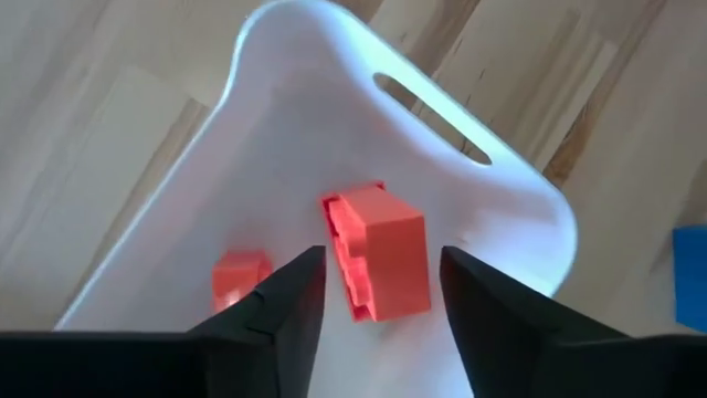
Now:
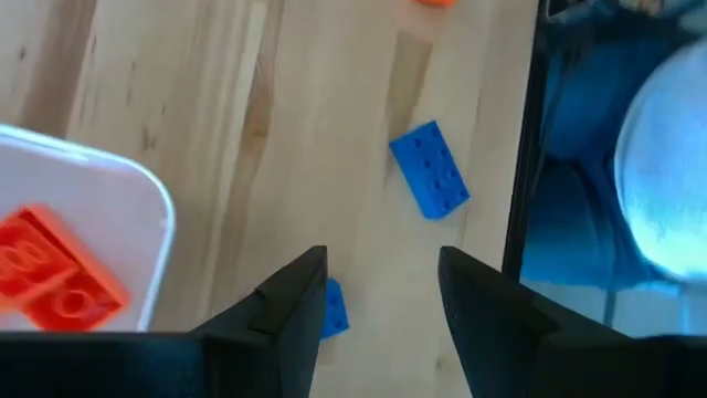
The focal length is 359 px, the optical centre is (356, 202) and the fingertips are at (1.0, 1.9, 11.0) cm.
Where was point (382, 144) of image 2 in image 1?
[666, 229]
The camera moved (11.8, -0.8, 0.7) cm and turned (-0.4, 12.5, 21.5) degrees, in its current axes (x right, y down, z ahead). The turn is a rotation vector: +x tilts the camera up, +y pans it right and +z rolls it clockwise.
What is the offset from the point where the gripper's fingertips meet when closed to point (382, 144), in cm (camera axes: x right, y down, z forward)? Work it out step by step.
Same point in image 1: (666, 229)
Lens distortion: small
With the camera's turn undone = (666, 229) rotated by (0.4, -12.5, -21.5) degrees = (541, 137)
Shift in x = 541 - 382 = 159 px
Pixels from centre = 541 - 356 = 185 px
Depth = (focal length * move right - pixels from centre * move ahead) / shift = (359 * 11.8 - 185 * 0.7) / 159 = (4236.2 - 129.5) / 159 = 4106.7 / 159 = 25.8 cm
Right of the camera = (x - centre x) * depth / focal length = (382 - 356) * 25.8 / 359 = 1.9 cm
Down from the camera = (y - centre y) * depth / focal length = (144 - 202) * 25.8 / 359 = -4.2 cm
From the fingertips = (right, down, depth) - fingertips = (1.9, -4.2, 25.8) - (1.0, 1.9, 11.0) = (0.9, -6.1, 14.8) cm
Would the fingertips close on that exact spot? no
